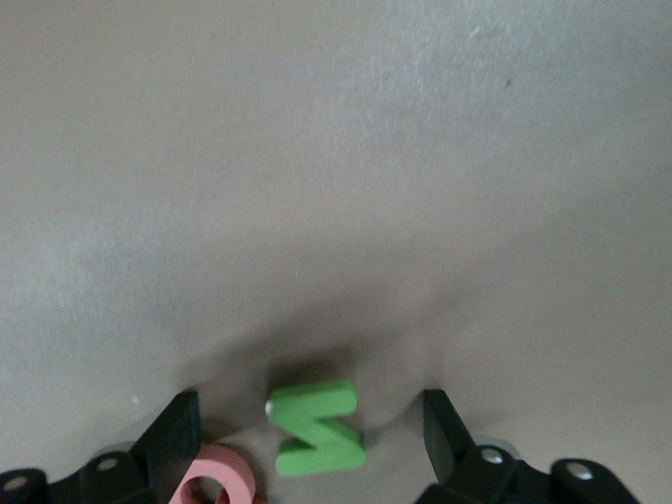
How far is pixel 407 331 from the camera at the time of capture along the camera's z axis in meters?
0.140

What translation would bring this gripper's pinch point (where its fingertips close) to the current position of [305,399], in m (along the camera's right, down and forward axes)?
(-0.001, -0.010, -0.025)

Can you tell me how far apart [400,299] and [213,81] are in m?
0.094

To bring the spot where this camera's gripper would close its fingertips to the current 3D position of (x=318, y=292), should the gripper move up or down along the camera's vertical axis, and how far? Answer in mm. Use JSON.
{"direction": "up", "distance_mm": 47}

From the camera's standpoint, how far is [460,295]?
0.138 meters

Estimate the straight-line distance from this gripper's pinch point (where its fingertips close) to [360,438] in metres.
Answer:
0.027

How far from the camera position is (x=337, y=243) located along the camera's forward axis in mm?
136

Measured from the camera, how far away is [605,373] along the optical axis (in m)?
0.142

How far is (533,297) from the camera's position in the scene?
138 mm

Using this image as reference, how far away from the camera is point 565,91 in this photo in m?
0.128

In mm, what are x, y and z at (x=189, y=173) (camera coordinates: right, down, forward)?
(-49, -26, 133)

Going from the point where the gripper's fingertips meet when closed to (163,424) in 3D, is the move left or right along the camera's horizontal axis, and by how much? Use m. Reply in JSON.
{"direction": "left", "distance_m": 0.044}

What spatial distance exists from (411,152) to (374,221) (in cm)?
2.5

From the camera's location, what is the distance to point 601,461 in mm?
147

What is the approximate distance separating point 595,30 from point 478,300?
0.092 meters

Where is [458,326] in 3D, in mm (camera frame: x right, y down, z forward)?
(41, 25, 140)

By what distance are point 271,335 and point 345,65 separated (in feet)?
0.303

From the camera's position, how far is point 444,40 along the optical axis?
0.413 feet

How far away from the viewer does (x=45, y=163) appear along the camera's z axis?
133 mm

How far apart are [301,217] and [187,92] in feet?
0.177

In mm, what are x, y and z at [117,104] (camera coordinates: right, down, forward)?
(-71, -48, 130)

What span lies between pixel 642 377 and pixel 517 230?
70 mm
